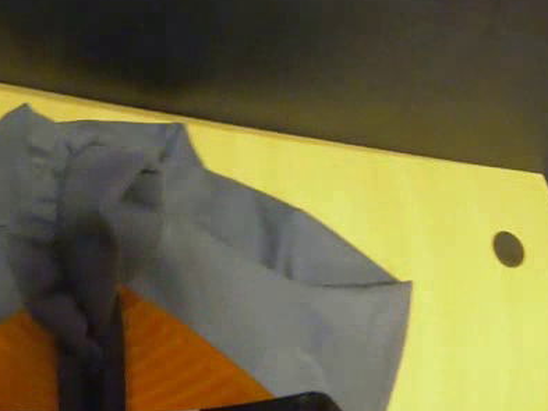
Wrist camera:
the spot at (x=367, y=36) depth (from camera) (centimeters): 33.4
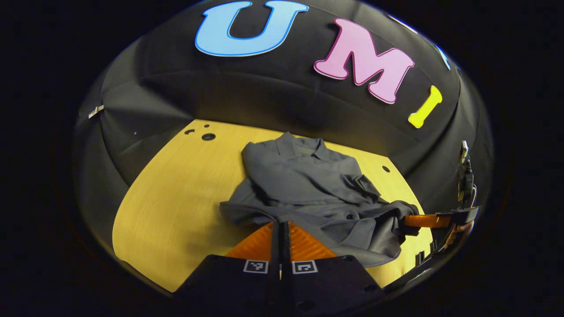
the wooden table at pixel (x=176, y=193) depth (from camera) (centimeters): 26.0
